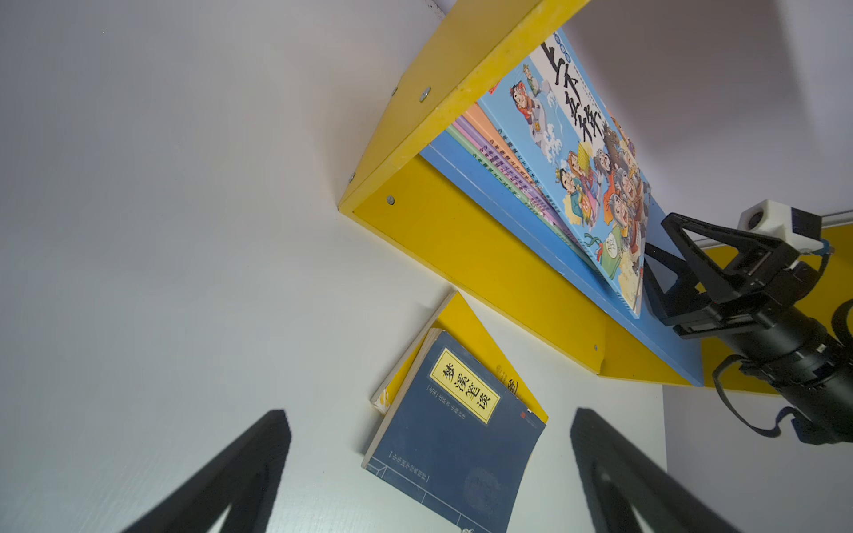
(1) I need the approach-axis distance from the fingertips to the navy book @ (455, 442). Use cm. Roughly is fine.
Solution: 13 cm
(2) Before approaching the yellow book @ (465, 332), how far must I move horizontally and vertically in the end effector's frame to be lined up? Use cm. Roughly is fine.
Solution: right 4 cm and down 14 cm
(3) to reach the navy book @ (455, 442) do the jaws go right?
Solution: yes
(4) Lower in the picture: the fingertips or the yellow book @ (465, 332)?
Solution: the fingertips
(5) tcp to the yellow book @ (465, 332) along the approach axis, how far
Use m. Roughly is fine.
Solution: 0.21 m
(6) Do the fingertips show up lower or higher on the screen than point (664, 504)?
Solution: higher
